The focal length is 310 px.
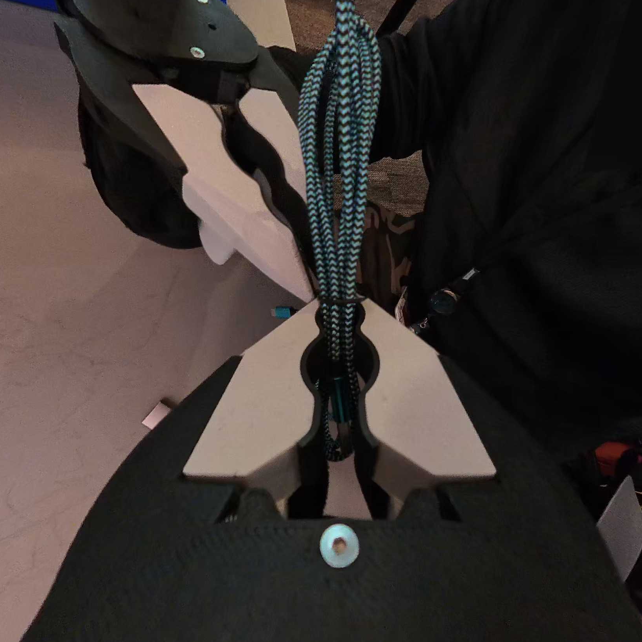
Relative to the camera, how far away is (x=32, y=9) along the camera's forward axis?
276mm

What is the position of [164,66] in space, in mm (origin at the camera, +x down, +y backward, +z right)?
(-103, -135, -63)

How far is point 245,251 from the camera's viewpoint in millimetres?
129

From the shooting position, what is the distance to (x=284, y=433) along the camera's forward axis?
0.235ft

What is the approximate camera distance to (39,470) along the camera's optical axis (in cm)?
23.4

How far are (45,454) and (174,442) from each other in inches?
9.54

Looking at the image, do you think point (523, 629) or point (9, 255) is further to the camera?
point (9, 255)

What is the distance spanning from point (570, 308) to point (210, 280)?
32.2 centimetres

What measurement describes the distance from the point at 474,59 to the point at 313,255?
345mm

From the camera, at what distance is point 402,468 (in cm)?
6.4

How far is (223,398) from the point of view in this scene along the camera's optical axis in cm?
8.2

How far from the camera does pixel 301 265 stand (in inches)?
5.05

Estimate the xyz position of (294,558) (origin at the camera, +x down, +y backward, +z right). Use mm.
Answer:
(36, -47, -4)

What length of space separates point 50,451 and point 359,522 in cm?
27.9

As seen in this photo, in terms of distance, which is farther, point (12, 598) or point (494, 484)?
point (12, 598)

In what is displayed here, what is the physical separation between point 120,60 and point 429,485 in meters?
0.176

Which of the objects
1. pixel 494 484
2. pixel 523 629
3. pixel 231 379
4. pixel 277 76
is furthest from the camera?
pixel 277 76

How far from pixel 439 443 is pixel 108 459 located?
0.275 m

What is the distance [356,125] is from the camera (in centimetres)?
9.8

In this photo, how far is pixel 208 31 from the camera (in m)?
0.148

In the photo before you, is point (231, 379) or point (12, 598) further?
point (12, 598)

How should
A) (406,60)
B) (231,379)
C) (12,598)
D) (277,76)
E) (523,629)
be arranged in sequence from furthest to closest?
(406,60) → (12,598) → (277,76) → (231,379) → (523,629)

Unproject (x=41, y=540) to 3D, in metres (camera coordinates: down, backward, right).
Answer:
(0.153, -0.228, -0.192)
